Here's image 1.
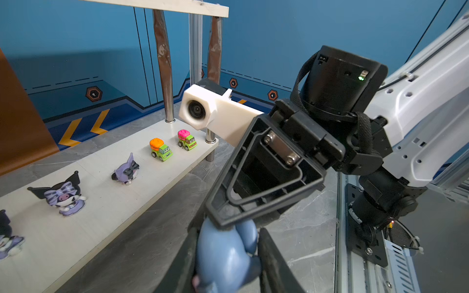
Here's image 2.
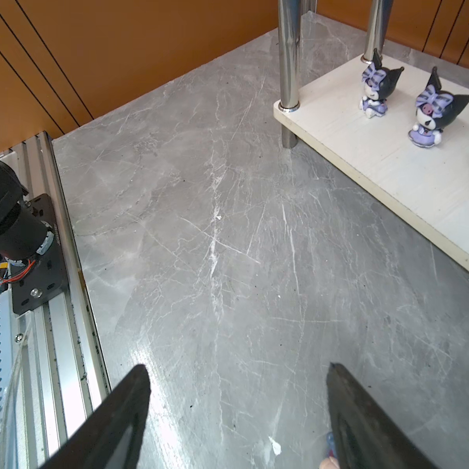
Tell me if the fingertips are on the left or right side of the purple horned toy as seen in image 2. left
